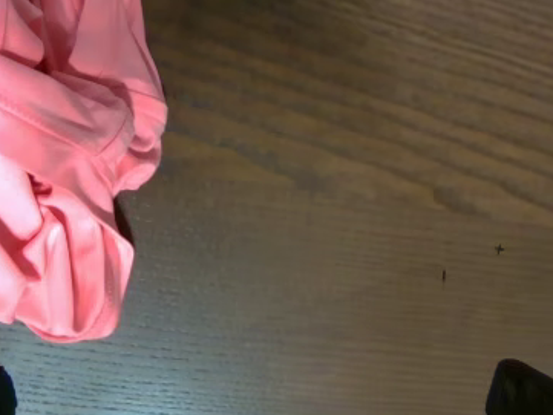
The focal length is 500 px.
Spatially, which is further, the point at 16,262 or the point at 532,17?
the point at 532,17

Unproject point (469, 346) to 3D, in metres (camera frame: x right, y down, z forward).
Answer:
(0.111, 0.080, 0.294)

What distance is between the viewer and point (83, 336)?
0.212 metres

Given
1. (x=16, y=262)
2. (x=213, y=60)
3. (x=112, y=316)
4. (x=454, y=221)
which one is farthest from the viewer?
(x=454, y=221)

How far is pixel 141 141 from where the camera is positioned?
215mm

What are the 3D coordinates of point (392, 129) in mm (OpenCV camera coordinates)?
(62, -42, 272)

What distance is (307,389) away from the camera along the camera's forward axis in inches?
10.46

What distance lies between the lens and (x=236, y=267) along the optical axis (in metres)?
0.251

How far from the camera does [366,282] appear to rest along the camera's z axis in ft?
0.893

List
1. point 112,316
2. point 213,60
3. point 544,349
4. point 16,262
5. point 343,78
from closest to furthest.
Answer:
1. point 16,262
2. point 112,316
3. point 213,60
4. point 343,78
5. point 544,349

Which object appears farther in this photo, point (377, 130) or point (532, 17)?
point (532, 17)

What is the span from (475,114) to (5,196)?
9.57 inches

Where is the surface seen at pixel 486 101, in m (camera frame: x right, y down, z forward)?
(0.117, -0.059, 0.288)

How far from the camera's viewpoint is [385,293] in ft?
0.905

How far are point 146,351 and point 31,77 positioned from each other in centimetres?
13.7

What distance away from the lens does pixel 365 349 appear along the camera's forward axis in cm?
27.4

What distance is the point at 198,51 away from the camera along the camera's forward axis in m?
0.239

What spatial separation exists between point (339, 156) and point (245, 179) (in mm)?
52

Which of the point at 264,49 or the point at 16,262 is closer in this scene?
the point at 16,262

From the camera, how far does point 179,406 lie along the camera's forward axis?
9.69 inches

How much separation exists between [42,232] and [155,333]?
0.076 metres

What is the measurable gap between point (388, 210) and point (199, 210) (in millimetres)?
102

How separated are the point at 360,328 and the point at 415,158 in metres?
0.097
